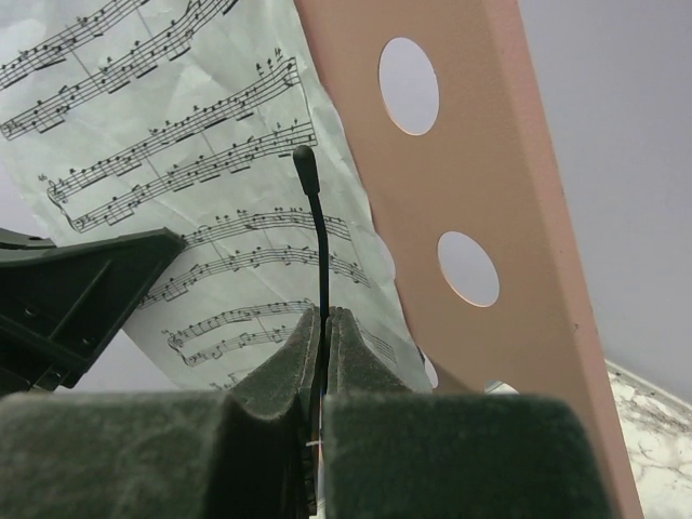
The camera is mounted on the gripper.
### How far would I have to move to get from the surface at (598, 111) to the surface at (24, 38) in a straight line? Measure in centimetres. Return JSON.
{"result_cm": 54.9}

### in the picture how much farther away the surface at (598, 111) is than the surface at (60, 118)
Measure in centimetres. Return JSON.
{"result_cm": 30.9}

### farther from camera: the surface at (652, 62) or the surface at (317, 337)? Return JSON.
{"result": "surface at (652, 62)"}

### Compute the depth of the surface at (24, 38) in camera coordinates. Measure in centimetres. Return JSON.
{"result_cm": 17.5}

### Is distance camera to the surface at (248, 190) smaller than 40 cm? Return JSON.
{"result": true}

### Could you work out the distance between the surface at (144, 130) and the surface at (317, 337)? Measure in centimetres. Return JSON.
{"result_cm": 14.0}

